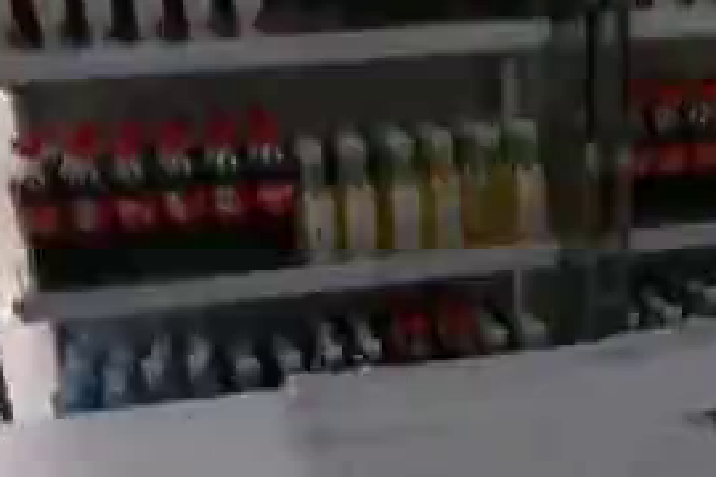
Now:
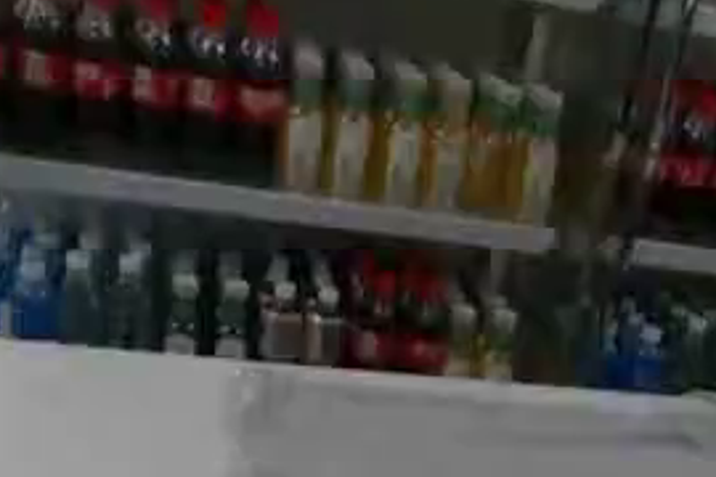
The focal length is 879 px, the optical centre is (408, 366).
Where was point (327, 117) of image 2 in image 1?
[336, 193]
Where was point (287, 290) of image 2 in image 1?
[335, 350]
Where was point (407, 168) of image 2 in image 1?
[413, 219]
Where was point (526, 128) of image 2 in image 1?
[510, 158]
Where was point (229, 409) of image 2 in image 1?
[282, 420]
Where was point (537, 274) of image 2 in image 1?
[551, 284]
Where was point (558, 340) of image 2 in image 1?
[585, 337]
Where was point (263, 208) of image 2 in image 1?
[297, 284]
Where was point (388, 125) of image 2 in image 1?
[388, 186]
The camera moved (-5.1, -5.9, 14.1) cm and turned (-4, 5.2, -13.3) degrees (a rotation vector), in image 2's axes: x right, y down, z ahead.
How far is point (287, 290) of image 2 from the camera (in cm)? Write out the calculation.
Match in image 1: (335, 350)
Lens distortion: small
Corrected for the turn = (335, 350) rotated by (4, -5.2, 13.3) degrees = (267, 262)
Disparity in y = 262 - 290 = -28 px
Pixels from centre = 262 - 366 = -104 px
Depth = (focal length * move down - pixels from centre * move ahead) / disparity = (879 * (-5.9) - (-104) * 14.1) / (-28) = (-5186.1 - (-1466.4)) / (-28) = -3719.7 / (-28) = 132.8 cm
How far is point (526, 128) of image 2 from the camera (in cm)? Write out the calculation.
Match in image 1: (510, 158)
Lens distortion: small
Corrected for the turn = (510, 158) rotated by (4, -5.2, 13.3) degrees = (484, 115)
Disparity in x = 484 - 526 = -42 px
Pixels from centre = 484 - 408 = 76 px
Depth = (focal length * move right - pixels from centre * move ahead) / disparity = (879 * (-5.1) - 76 * 14.1) / (-42) = (-4482.9 - 1071.6) / (-42) = -5554.5 / (-42) = 132.2 cm
